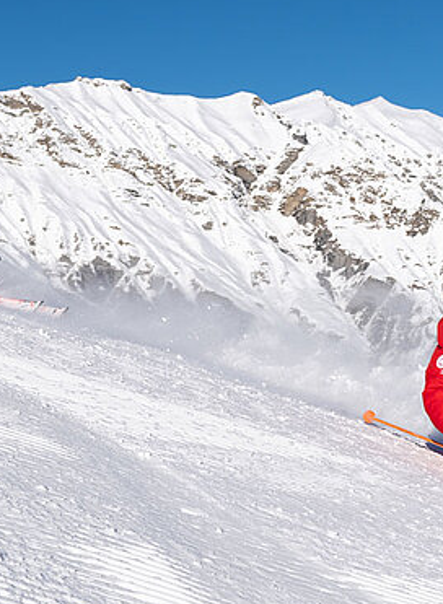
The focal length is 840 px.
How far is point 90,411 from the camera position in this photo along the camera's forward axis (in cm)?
493

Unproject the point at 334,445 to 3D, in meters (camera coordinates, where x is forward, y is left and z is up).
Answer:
(5.52, -0.74, -0.94)

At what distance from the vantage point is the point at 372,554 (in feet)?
11.6

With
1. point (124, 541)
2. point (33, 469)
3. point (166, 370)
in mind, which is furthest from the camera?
point (166, 370)

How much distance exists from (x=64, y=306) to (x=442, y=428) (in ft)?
17.6

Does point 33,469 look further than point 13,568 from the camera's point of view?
Yes

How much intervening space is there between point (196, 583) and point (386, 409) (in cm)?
515

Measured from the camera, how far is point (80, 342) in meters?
6.96

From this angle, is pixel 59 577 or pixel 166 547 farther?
pixel 166 547

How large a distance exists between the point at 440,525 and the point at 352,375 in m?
4.11

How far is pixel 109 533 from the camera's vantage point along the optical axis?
2866 millimetres

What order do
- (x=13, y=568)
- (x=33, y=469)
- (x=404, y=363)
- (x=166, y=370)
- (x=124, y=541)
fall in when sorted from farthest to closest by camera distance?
1. (x=404, y=363)
2. (x=166, y=370)
3. (x=33, y=469)
4. (x=124, y=541)
5. (x=13, y=568)

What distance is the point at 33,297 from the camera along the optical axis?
1027cm

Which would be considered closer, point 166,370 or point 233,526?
point 233,526

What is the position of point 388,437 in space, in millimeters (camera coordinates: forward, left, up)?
(6276, -1247, -1010)

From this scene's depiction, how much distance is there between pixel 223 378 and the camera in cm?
695

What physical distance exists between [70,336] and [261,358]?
242cm

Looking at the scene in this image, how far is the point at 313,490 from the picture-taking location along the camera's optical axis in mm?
4363

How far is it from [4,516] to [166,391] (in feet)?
10.3

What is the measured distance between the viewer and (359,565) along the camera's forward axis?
3370 millimetres

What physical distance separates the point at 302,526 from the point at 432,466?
2.23 m

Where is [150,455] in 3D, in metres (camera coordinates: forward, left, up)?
(4.32, 0.36, -0.78)

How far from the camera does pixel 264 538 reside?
340 cm
